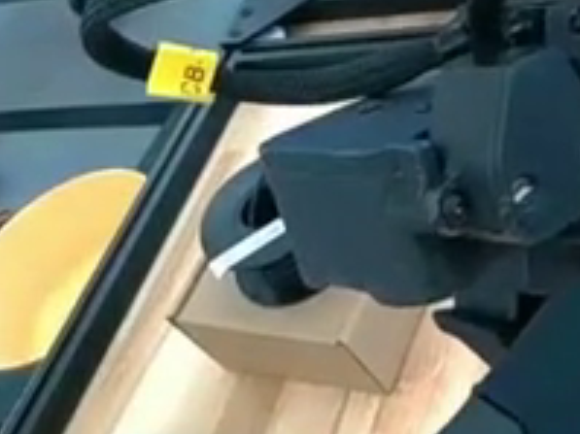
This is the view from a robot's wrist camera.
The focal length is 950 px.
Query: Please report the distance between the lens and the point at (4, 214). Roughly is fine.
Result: 228 centimeters.
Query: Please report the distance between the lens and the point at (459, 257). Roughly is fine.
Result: 17 centimeters.
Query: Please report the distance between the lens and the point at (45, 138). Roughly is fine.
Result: 241 centimeters.
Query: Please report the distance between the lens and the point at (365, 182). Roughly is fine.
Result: 17 centimeters.
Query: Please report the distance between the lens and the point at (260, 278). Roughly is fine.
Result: 45 centimeters.
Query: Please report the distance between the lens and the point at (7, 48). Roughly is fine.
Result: 280 centimeters.
